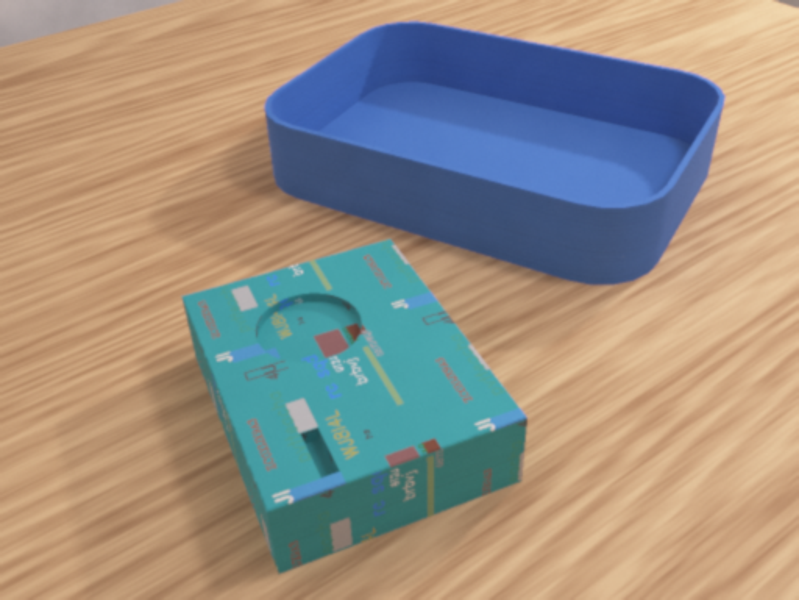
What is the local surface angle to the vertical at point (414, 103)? 90 deg.
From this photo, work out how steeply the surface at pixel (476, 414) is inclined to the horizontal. 0 deg.
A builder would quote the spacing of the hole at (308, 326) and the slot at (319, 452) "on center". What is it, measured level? 6.5 cm.
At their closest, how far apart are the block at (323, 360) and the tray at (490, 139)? 5.0 cm.
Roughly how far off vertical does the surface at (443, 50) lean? 0 deg.
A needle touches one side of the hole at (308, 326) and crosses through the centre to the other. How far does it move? 4.1 cm.
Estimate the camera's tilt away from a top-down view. 51 deg.
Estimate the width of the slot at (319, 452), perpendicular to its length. 0.6 cm.
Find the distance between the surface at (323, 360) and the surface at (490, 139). 23.8 cm.
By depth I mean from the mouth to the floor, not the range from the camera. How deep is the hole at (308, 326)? 0.5 cm.
